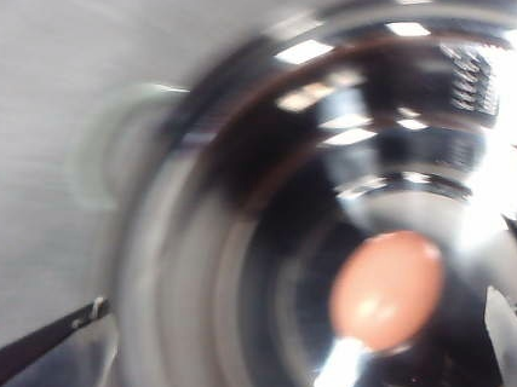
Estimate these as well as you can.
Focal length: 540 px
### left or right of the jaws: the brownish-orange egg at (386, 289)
Right for the brownish-orange egg at (386, 289).

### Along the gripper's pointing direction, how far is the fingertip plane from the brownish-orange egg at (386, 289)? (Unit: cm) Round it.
Approx. 9 cm.

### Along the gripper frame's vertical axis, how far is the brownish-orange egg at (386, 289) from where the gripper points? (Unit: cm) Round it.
It's 5 cm down in the gripper's frame.

